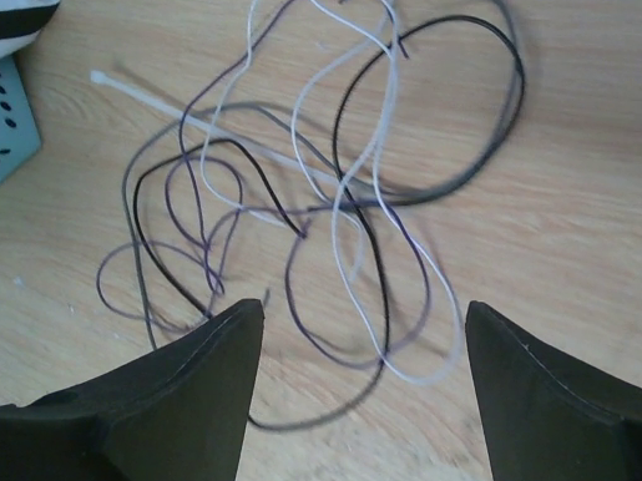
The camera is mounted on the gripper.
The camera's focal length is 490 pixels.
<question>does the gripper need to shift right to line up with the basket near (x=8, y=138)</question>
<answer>No</answer>
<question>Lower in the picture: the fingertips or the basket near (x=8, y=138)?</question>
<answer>The fingertips</answer>
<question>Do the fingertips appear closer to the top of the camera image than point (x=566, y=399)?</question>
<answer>Yes</answer>
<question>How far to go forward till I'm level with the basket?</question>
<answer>21.0 cm</answer>
